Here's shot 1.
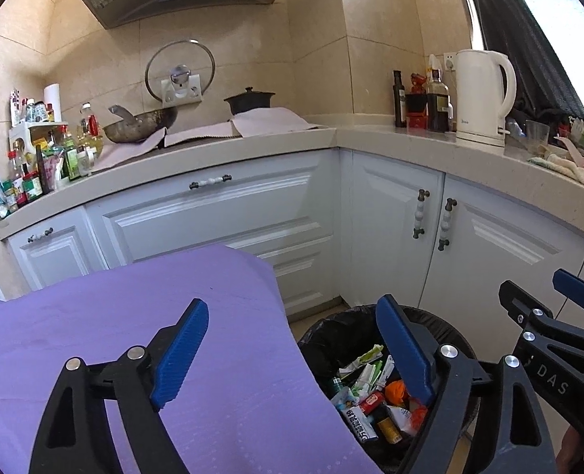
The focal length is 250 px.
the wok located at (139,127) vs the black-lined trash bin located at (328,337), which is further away wok
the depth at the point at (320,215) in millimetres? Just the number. 835
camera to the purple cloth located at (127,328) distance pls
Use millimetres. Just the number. 263
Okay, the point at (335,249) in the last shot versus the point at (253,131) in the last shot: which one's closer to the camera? point at (253,131) in the last shot
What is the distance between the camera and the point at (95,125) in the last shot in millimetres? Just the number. 625
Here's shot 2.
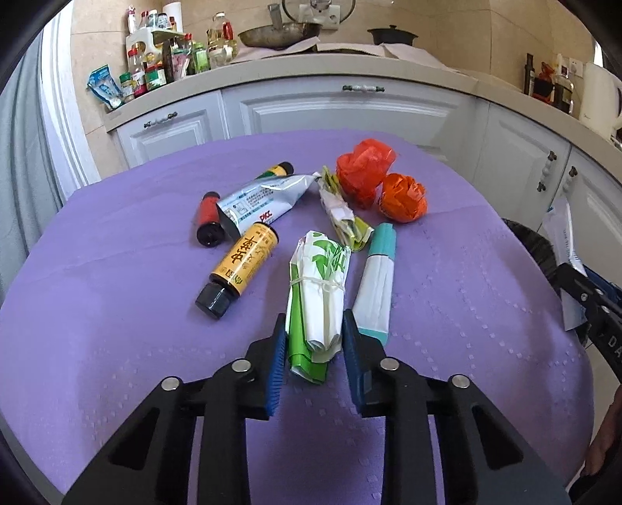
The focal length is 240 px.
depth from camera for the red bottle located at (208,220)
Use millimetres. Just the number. 173
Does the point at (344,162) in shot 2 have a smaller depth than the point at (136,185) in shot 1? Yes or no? Yes.
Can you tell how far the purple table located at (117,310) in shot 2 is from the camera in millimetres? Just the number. 137
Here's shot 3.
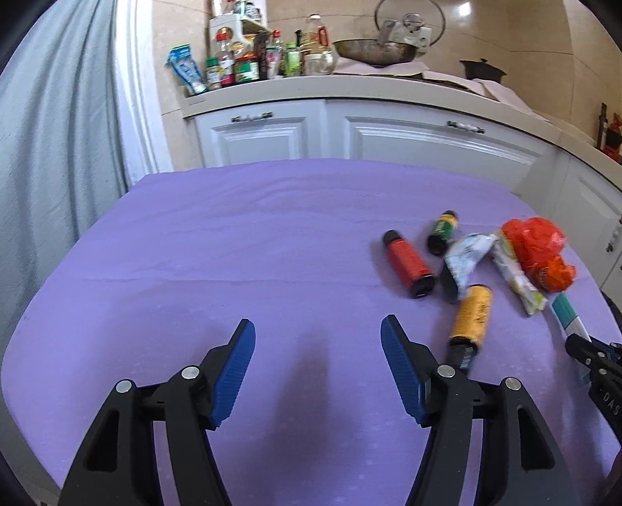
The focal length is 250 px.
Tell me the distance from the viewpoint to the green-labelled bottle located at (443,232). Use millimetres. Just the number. 212
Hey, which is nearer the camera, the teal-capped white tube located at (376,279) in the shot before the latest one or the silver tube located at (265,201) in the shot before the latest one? teal-capped white tube
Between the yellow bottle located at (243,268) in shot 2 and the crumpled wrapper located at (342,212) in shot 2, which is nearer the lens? yellow bottle
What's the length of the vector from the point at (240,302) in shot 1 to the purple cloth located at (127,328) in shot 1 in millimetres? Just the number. 168
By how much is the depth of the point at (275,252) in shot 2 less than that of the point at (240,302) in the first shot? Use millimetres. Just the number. 136
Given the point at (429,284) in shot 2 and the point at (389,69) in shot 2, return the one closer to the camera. point at (429,284) in shot 2
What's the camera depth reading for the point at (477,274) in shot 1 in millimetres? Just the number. 400
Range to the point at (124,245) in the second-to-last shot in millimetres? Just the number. 195
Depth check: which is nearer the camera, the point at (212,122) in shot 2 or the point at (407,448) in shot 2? point at (407,448) in shot 2
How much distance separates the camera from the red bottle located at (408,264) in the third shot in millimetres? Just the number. 183
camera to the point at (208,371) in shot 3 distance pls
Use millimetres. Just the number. 74
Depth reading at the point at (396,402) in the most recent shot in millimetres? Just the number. 117
